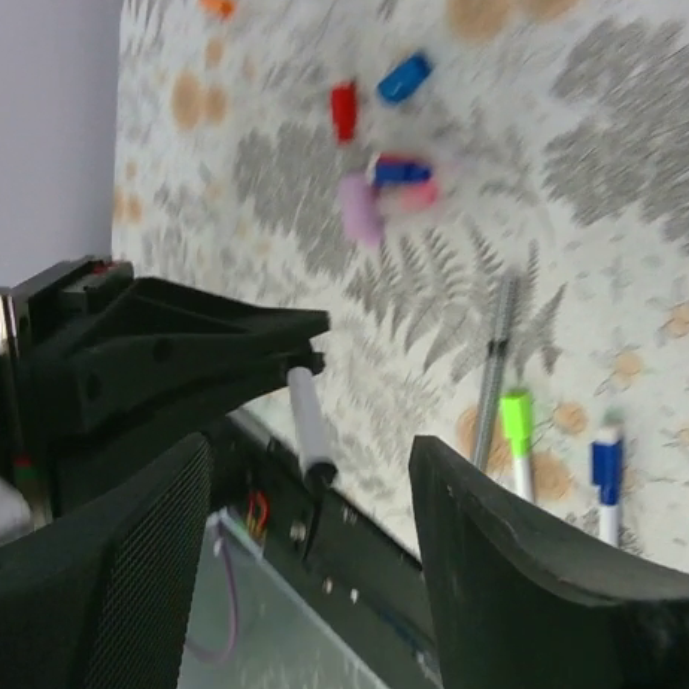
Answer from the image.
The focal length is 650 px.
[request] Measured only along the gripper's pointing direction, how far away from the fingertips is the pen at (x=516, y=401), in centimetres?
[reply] 12.5cm
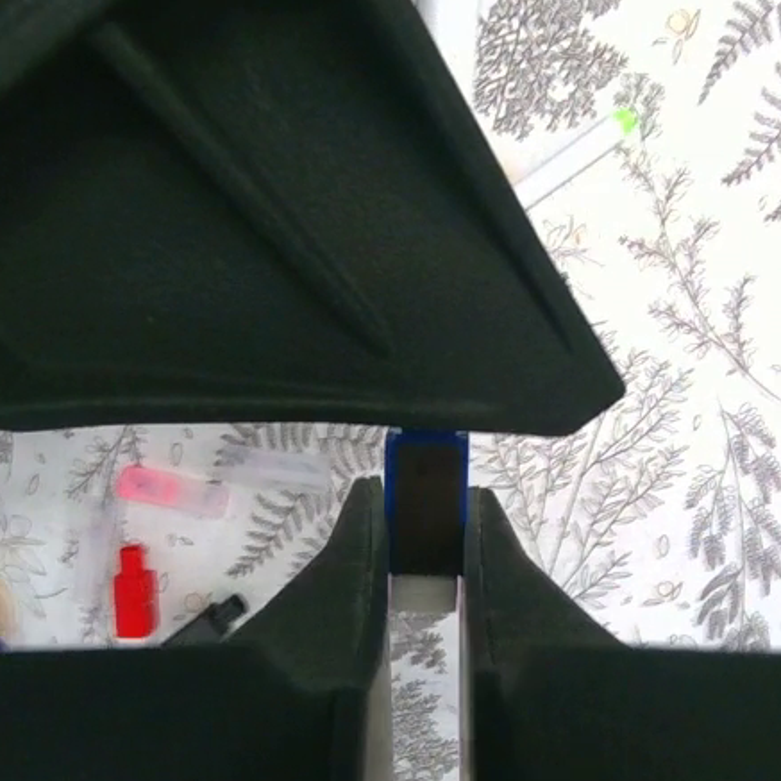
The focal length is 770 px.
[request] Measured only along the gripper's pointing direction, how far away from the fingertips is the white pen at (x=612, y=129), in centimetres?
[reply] 15.9cm
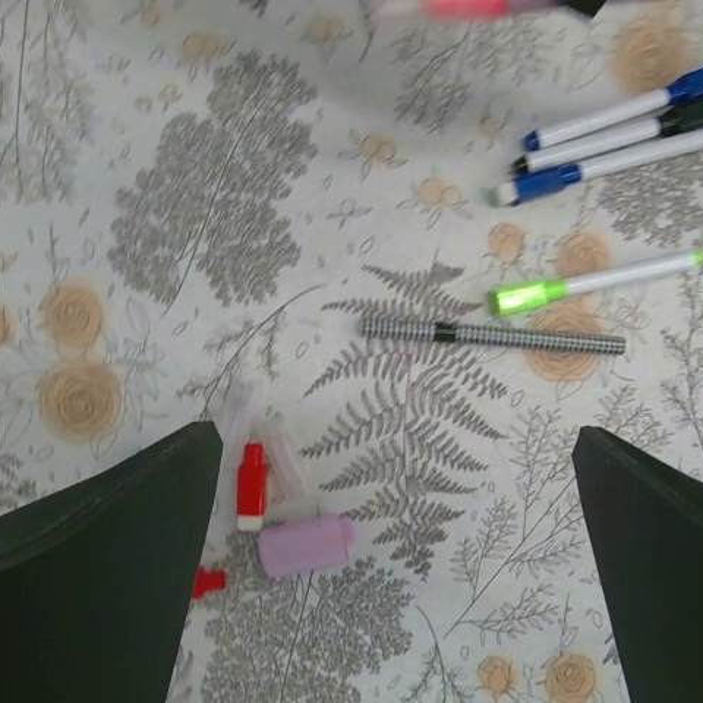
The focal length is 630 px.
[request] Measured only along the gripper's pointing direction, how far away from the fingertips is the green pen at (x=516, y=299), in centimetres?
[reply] 13.3cm
